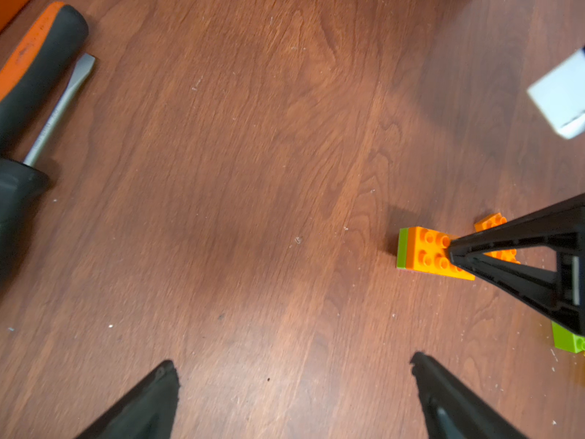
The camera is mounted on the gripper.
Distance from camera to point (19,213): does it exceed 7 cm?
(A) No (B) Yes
B
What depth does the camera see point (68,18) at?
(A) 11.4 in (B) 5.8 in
B
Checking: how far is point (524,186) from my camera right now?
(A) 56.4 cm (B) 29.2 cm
B
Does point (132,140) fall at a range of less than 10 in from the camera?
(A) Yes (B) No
A
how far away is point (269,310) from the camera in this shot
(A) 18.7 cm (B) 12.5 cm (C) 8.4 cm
A
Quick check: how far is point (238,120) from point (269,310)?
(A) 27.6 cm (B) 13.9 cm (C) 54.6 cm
B
